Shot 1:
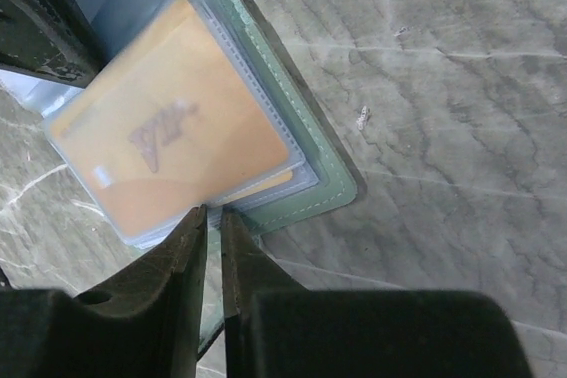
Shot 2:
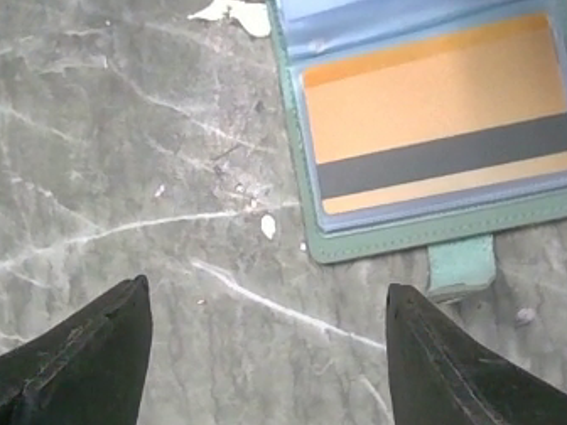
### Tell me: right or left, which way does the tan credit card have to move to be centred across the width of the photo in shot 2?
left

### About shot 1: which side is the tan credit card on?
left

